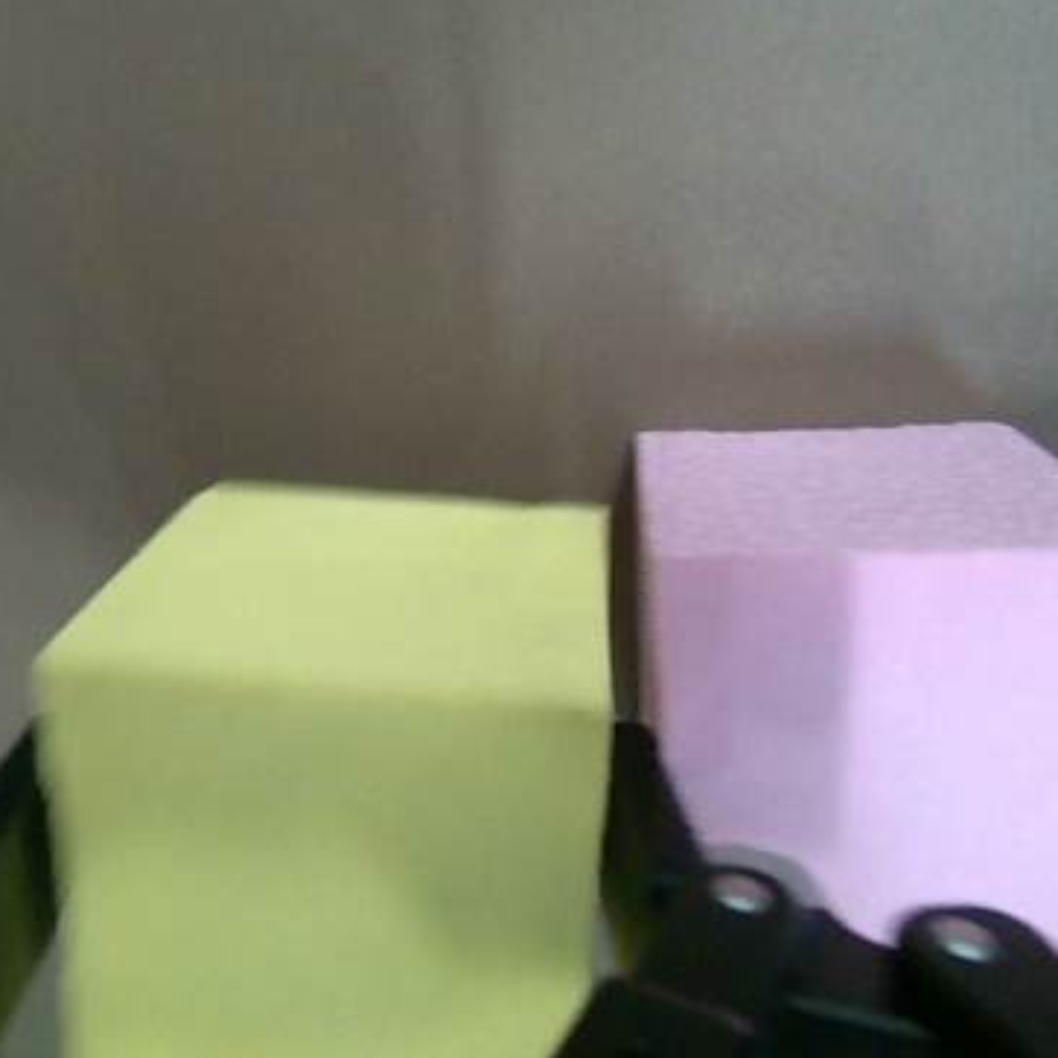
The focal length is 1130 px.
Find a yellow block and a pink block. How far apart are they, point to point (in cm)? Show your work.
Yellow block: pixel (324, 724), depth: about 11.9 cm
Pink block: pixel (913, 636), depth: about 13.5 cm
Offset in the image plane: about 7.0 cm
Depth offset = 13.5 - 11.9 = 1.6 cm
Straight-line distance = sqrt(offset in the image plane^2 + depth offset^2) = sqrt(7.0^2 + 1.6^2) = 7.2 cm
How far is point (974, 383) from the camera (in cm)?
18.2
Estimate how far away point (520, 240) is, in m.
0.189
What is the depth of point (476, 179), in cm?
18.8
